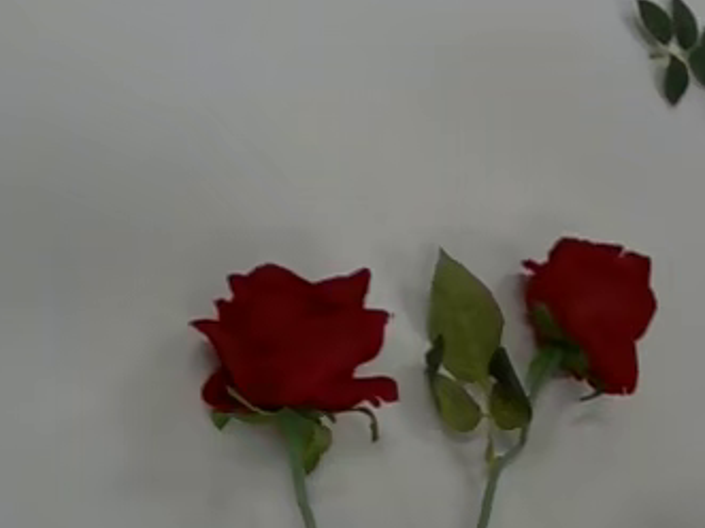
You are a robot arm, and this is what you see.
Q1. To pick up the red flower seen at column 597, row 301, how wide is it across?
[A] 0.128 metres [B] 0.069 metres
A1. [B]

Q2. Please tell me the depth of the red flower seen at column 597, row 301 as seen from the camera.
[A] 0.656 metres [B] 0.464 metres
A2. [B]

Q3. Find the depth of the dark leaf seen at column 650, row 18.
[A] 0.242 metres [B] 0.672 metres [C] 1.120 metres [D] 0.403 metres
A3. [B]

